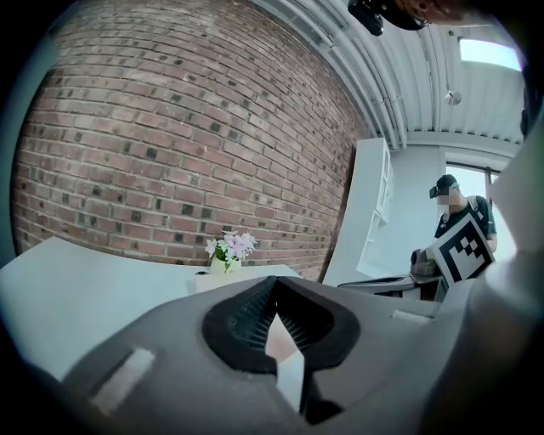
- Please report the distance between the lens and the surface at <228, 212>.
- 53.7 cm
- Please report the distance between the lens and the surface at <388, 247>.
- 137.2 cm
- Please report the distance between the lens and the surface at <202, 282>.
- 32.8 cm
- Please report the distance between the lens and the surface at <357, 186>.
- 98.4 cm
